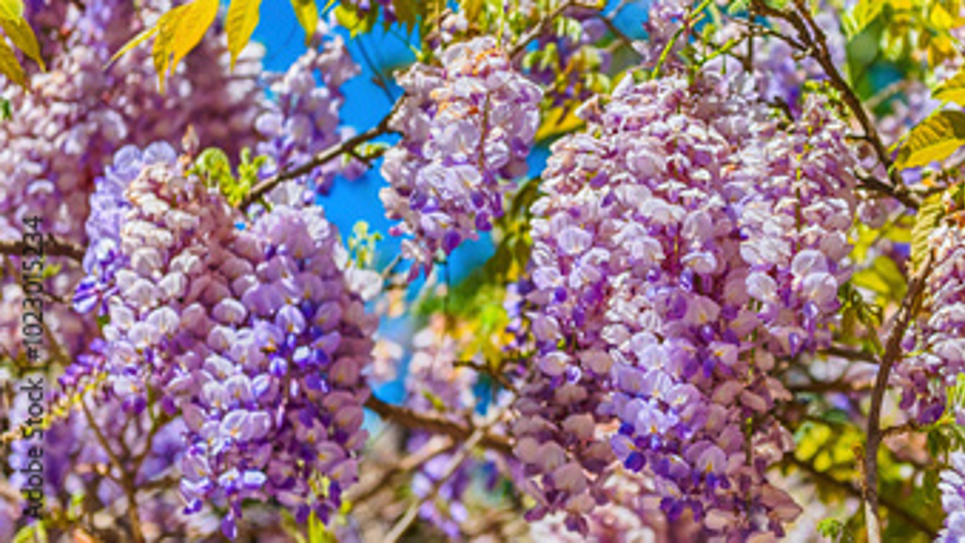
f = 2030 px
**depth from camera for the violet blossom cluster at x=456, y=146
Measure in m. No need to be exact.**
It's roughly 1.09m from the lens.

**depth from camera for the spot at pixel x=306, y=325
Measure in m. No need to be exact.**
It's roughly 1.20m from the lens.

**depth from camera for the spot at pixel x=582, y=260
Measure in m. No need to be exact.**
It's roughly 1.04m from the lens.

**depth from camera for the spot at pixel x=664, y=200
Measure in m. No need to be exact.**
It's roughly 1.03m from the lens.

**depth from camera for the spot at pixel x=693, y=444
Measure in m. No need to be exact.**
It's roughly 1.02m from the lens.

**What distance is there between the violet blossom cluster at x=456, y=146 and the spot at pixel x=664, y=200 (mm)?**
Close to 134mm.

